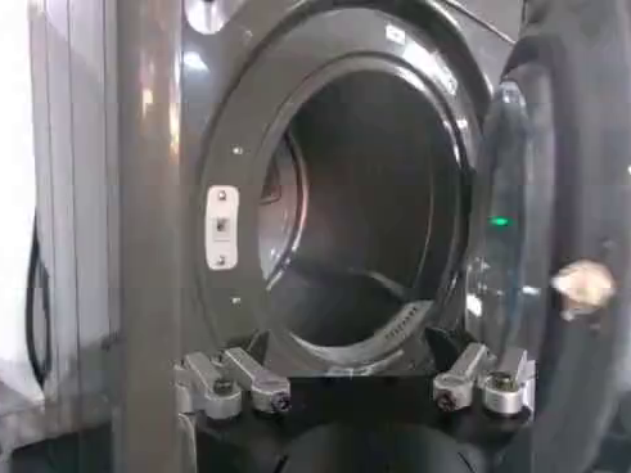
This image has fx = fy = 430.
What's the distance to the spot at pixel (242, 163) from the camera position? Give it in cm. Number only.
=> 44.6
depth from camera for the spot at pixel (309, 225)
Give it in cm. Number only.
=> 130.6
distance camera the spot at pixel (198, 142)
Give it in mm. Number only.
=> 402
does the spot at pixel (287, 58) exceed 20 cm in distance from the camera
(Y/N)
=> Y.
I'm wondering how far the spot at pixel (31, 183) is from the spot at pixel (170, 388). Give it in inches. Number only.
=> 29.8
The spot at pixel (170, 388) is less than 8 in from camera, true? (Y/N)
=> N.
